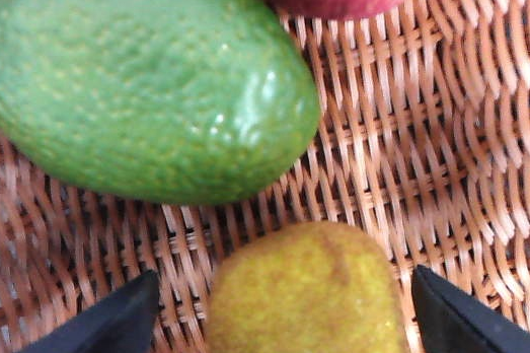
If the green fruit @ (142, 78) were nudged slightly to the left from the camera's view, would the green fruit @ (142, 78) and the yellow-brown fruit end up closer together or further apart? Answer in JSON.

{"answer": "further apart"}

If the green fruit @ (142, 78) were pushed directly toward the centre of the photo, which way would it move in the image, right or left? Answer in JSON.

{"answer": "right"}

